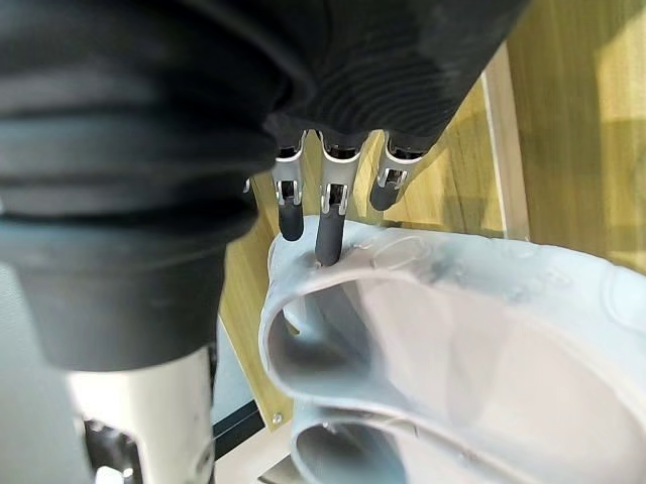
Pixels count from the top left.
Next: the spot at x=92, y=377 or the spot at x=579, y=378, which is closer to the camera? The spot at x=92, y=377
How much distance lies between the spot at x=472, y=213 and the spot at x=83, y=416, point to point? 6.5 in
Estimate how far from the lens the spot at x=472, y=213 is. 6.1 in
Which of the spot at x=280, y=114 and the spot at x=459, y=363 is at the greater distance from the camera? The spot at x=459, y=363
distance camera the spot at x=609, y=145 7.4 in
Depth of the spot at x=83, y=416 from the viewer? 2.0 in
What is the true 3D distance from the spot at x=609, y=145 to the spot at x=579, y=378? 6.3 in
